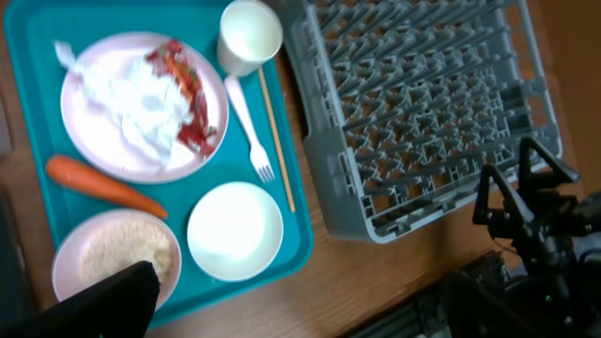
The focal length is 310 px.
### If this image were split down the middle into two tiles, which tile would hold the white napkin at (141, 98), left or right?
left

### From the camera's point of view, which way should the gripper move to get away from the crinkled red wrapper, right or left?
right

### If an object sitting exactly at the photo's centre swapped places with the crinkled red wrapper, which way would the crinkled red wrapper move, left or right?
right

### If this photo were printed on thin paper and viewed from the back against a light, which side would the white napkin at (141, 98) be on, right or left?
right

